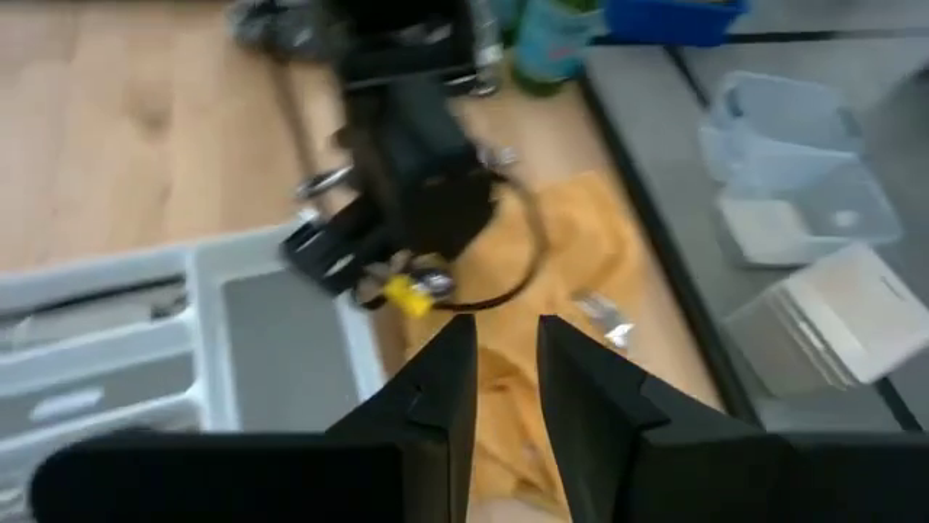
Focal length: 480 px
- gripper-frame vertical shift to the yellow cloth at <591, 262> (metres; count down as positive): 0.11
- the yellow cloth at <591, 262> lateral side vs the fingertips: right
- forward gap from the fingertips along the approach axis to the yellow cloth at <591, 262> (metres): 0.35
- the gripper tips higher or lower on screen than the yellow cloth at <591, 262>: lower
